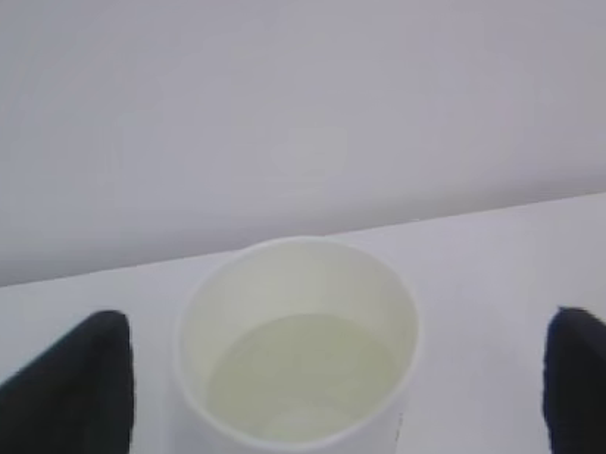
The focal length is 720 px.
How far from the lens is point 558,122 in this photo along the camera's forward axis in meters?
0.443

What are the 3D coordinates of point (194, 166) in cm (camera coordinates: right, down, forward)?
(-6.3, -3.5, 42.2)

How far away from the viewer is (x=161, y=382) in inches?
14.87

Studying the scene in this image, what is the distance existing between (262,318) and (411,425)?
0.342 feet

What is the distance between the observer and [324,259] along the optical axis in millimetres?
280

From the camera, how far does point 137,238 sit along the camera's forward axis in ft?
1.489

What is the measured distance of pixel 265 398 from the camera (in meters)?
0.274

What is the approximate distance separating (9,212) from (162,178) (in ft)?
0.290

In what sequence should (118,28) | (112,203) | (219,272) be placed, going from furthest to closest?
(112,203) > (118,28) > (219,272)

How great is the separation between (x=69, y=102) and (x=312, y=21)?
0.427 feet

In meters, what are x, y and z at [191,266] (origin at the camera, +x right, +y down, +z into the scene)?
(-0.067, 0.024, 0.441)

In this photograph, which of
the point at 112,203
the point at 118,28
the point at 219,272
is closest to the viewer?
the point at 219,272

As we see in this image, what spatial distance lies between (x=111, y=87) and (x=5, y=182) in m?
0.090

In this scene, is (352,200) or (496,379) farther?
(352,200)

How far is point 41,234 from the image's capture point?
44.0 centimetres

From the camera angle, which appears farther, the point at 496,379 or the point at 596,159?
the point at 596,159

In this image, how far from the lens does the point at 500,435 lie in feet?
1.117

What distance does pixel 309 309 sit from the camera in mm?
297

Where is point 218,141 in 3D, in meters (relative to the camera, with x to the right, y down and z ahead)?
(-0.048, -0.049, 0.411)

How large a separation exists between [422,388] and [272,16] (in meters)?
0.198

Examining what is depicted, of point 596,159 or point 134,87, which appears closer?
point 134,87

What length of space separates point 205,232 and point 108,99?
4.65 inches

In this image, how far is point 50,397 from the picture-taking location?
0.290ft
